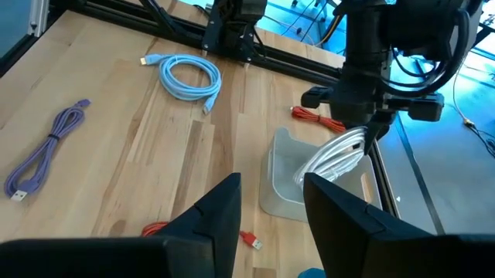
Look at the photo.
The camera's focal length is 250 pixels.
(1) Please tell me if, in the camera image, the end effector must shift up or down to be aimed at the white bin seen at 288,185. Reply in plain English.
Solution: For the fingers to point right at the white bin seen at 288,185, the wrist-cam view says move down.
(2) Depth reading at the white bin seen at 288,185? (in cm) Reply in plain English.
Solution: The estimated depth of the white bin seen at 288,185 from the camera is 46.7 centimetres.
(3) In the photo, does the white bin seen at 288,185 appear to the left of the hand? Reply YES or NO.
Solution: NO.
